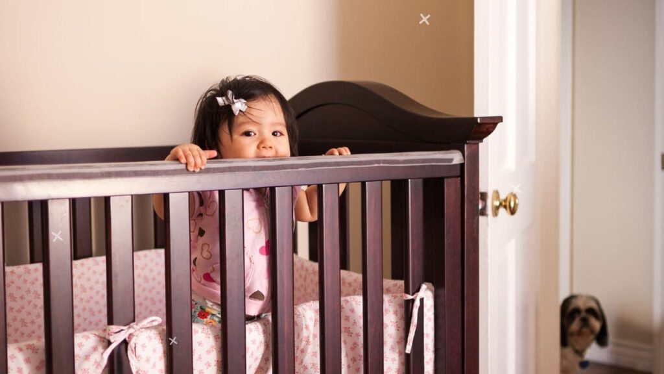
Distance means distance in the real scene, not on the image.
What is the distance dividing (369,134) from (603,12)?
2140 mm

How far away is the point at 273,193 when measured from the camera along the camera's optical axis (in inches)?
45.3

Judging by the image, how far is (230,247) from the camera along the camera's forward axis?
1108 millimetres

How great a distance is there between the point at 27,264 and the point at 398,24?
1.37 m

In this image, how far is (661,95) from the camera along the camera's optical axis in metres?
3.18

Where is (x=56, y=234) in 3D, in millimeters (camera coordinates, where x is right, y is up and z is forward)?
(-352, -60, 959)

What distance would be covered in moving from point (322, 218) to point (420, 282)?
0.91ft

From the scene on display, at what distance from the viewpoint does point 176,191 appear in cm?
104

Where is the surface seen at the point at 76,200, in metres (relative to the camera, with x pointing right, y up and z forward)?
(-0.59, -0.03, 1.73)

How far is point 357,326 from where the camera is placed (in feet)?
4.40

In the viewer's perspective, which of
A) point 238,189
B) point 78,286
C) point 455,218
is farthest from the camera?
point 78,286

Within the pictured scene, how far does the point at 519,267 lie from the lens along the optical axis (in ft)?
6.17

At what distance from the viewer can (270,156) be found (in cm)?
138

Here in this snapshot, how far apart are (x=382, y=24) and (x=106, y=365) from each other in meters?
1.60

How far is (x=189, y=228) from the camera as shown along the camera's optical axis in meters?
1.07

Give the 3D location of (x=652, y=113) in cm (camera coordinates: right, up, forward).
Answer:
(137, 32, 323)

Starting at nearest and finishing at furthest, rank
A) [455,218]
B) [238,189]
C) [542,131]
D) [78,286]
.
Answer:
1. [238,189]
2. [455,218]
3. [78,286]
4. [542,131]

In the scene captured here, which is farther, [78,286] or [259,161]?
[78,286]

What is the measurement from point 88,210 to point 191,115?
0.41 meters

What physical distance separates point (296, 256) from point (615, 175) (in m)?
1.99

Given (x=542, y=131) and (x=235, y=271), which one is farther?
(x=542, y=131)

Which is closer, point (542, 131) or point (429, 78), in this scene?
point (542, 131)

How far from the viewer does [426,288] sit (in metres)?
1.40
